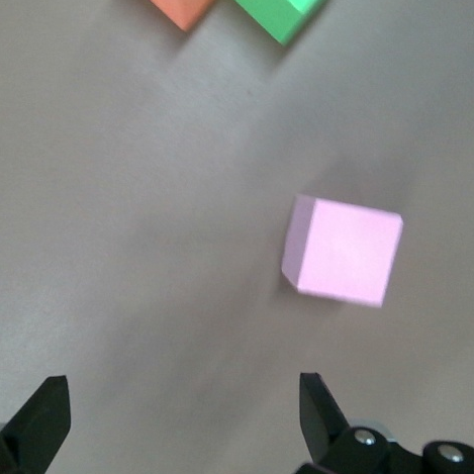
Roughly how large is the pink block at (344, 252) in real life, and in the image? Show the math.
Physical span ≈ 7.8 cm
Opposite edges: (285, 240), (393, 262)
Span in the image = √((393 − 285)² + (262 − 240)²) = 110 px
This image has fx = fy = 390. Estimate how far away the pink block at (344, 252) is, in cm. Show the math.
Depth = focal length × physical span / span in the image = 390 × 7.8 / 110 = 27.7 cm
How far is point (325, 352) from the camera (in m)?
0.332
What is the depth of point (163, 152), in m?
0.302
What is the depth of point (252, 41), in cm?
29.0
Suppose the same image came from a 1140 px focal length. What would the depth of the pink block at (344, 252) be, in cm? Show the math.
Depth = focal length × physical span / span in the image = 1140 × 7.8 / 110 = 80.8 cm
